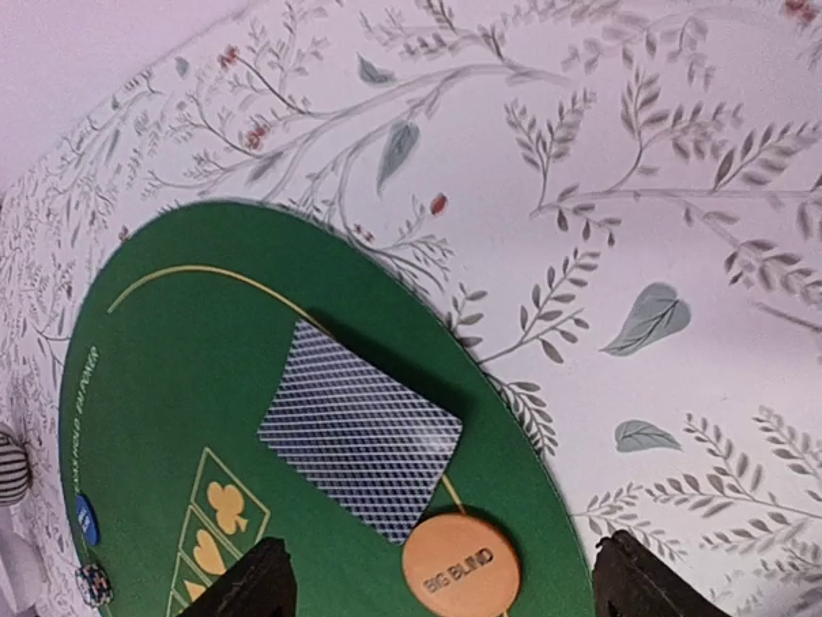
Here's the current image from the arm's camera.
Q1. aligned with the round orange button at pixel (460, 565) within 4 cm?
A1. no

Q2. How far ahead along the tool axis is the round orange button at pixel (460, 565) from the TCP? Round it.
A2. 2 in

